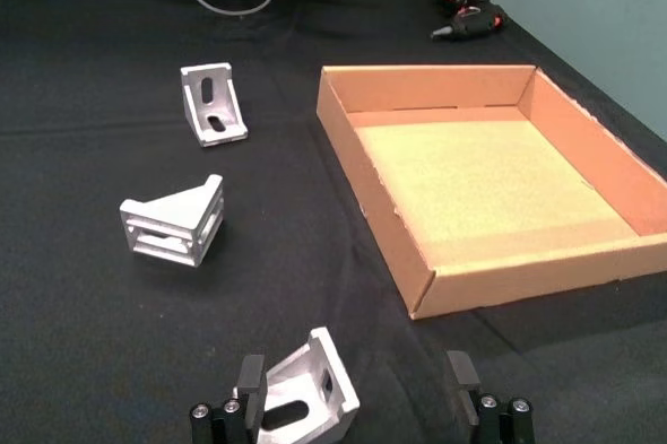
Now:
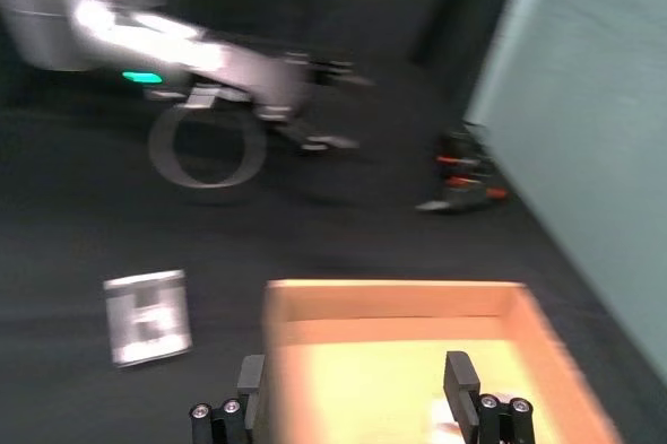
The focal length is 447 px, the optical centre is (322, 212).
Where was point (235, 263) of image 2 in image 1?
[276, 79]
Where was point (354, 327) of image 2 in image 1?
[395, 116]
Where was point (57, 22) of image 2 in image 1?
out of view
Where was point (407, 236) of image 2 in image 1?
[423, 57]
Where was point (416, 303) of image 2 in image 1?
[447, 90]
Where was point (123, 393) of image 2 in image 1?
[209, 166]
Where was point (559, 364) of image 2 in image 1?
[580, 117]
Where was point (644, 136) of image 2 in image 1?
out of view
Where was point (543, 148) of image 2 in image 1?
[526, 12]
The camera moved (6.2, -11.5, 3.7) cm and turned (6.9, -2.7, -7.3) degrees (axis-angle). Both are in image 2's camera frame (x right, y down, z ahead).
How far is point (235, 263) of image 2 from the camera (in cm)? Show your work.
Same point in image 1: (276, 79)
Lens distortion: small
With the camera's turn undone = (276, 79) rotated by (-6.9, 2.7, 7.3) degrees = (312, 133)
Shift in y = 133 - 263 = -130 px
Pixels from centre = 133 - 212 = -79 px
Depth = (focal length · move down - pixels from centre · move ahead) / shift = (447 · (-11.5) - (-79) · 3.7) / (-130) = (-5140.5 - (-292.3)) / (-130) = -4848.2 / (-130) = 37.3 cm
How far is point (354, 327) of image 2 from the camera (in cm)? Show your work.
Same point in image 1: (395, 116)
Lens distortion: small
With the camera's turn undone = (395, 116) rotated by (-6.9, 2.7, 7.3) degrees = (423, 182)
Shift in y = 182 - 327 = -145 px
Pixels from centre = 182 - 212 = -30 px
Depth = (focal length · move down - pixels from centre · move ahead) / shift = (447 · (-11.5) - (-30) · 3.7) / (-145) = (-5140.5 - (-111)) / (-145) = -5029.5 / (-145) = 34.7 cm
